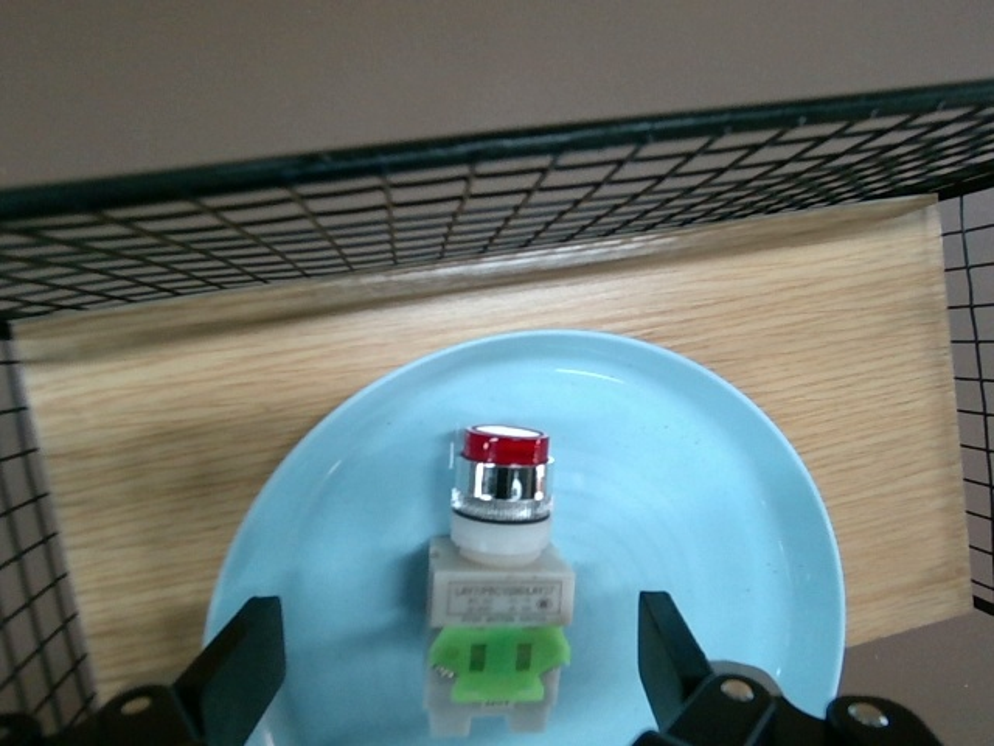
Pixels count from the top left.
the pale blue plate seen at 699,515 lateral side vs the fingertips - right
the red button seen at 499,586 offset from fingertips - right by 0.4 in, up by 0.4 in, back by 0.3 in
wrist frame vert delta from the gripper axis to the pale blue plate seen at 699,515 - up by 0.6 in
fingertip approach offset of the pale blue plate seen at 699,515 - 1.3 in
